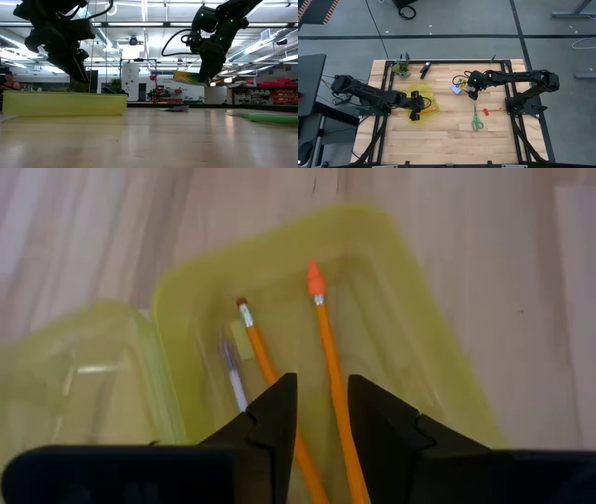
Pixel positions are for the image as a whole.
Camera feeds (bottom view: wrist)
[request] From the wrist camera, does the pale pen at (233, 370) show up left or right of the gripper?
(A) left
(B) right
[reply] A
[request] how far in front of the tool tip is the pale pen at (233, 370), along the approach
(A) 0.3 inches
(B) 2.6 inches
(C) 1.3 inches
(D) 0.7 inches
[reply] B
